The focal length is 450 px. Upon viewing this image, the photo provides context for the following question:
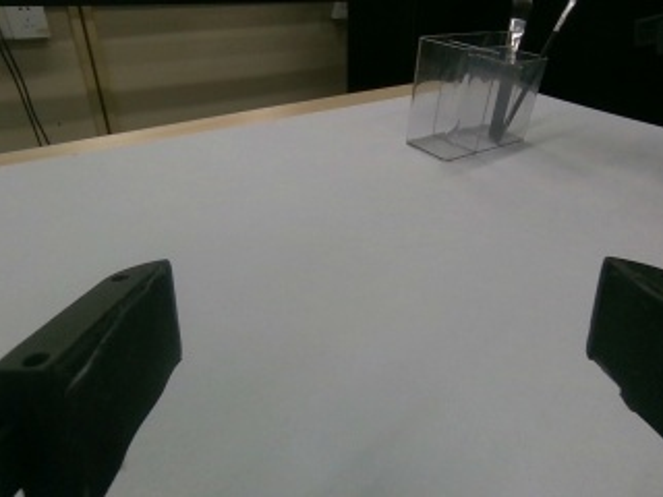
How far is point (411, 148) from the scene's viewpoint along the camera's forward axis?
1.457 ft

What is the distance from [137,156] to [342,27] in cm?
165.6

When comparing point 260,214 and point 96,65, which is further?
point 96,65

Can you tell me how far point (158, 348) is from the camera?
0.084m

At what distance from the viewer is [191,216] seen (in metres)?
0.316

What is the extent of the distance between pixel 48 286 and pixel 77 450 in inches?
8.70

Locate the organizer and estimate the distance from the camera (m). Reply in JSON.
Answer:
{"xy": [475, 92], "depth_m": 0.392}

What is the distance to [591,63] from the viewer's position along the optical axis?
0.882 m

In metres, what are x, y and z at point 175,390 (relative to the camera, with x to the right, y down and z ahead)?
(-0.068, 0.062, 0.195)

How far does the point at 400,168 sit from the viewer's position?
40.2 centimetres

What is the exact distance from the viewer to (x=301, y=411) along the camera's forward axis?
7.46 inches

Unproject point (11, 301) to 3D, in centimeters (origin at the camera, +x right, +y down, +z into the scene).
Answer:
(-16.8, 2.8, 23.5)

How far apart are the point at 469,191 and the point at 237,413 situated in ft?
0.870

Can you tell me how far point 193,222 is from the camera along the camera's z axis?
1.014 feet

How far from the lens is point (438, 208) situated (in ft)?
1.130

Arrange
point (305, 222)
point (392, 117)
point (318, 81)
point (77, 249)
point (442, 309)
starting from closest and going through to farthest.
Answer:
point (442, 309), point (77, 249), point (305, 222), point (392, 117), point (318, 81)

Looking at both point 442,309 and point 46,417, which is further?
point 442,309

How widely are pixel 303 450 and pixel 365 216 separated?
188mm
